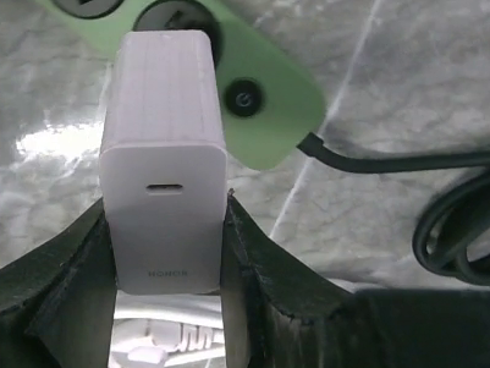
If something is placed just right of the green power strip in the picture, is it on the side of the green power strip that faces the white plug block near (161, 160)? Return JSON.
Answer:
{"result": "no"}
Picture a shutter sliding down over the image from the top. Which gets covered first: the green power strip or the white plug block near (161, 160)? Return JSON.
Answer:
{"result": "the green power strip"}
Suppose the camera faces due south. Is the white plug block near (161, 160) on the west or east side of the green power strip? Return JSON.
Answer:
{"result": "east"}
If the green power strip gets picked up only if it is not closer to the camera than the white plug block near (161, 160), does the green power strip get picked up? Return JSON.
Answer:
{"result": "yes"}
